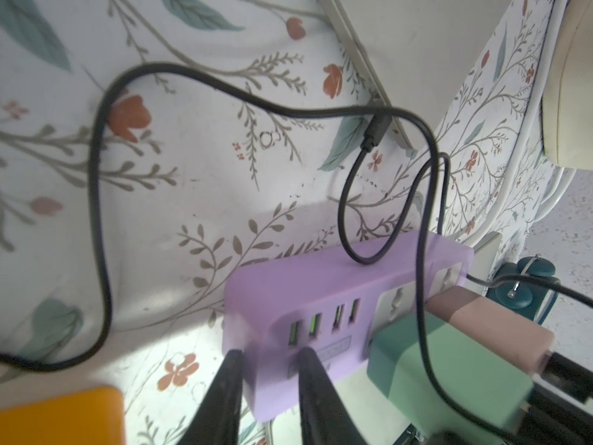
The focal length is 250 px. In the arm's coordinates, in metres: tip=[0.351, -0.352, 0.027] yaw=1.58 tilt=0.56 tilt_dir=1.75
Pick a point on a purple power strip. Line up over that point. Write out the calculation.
Purple power strip: at (282, 292)
Spot straight below the gripper: (277, 361)
Gap right in the image ≈ 0.007 m
Gap up in the image ≈ 0.024 m
Image right, in the arm's axes = (cos(yaw), sin(yaw)) = (cos(1.58), sin(1.58)) = (-0.009, 1.000)
Image up, in the arm's axes = (-sin(yaw), cos(yaw)) = (-1.000, -0.009)
Move = gap right * image right + gap up * image up = 0.007 * (-0.009, 1.000) + 0.024 * (-1.000, -0.009) = (-0.024, 0.007) m
Goal = tip + move = (0.351, -0.352) + (-0.024, 0.007) = (0.327, -0.345) m
Distance to move = sqrt((-0.024)^2 + 0.007^2) = 0.025 m
Lined up already (within 0.02 m)? 0.025 >= 0.02, so no
